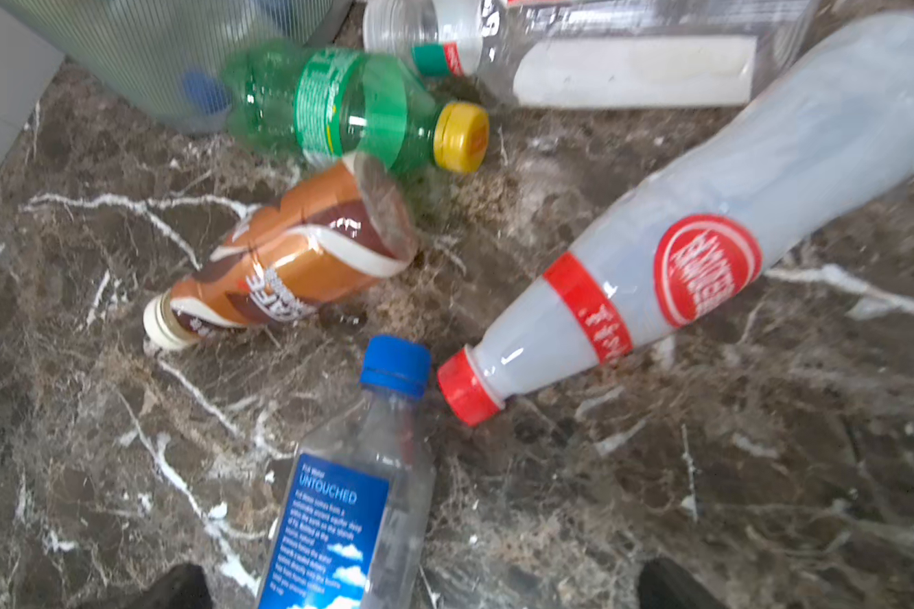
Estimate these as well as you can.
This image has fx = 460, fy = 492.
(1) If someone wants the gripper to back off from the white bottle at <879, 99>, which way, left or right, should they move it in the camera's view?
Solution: left
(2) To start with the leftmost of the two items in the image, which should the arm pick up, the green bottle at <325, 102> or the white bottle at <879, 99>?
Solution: the green bottle
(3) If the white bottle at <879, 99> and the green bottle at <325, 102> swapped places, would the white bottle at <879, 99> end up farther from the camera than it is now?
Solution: yes
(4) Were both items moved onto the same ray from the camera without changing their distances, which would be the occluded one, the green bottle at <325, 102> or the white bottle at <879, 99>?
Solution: the green bottle
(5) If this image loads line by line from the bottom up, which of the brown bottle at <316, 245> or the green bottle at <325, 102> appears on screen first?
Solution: the brown bottle
